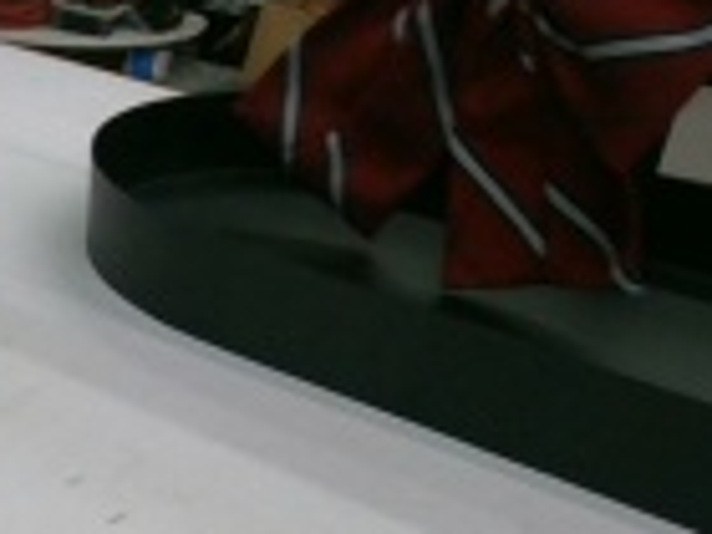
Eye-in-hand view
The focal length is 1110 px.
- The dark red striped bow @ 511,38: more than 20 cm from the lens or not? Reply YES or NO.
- YES
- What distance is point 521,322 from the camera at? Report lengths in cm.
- 33.0 cm
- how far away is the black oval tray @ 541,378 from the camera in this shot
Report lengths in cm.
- 24.7 cm
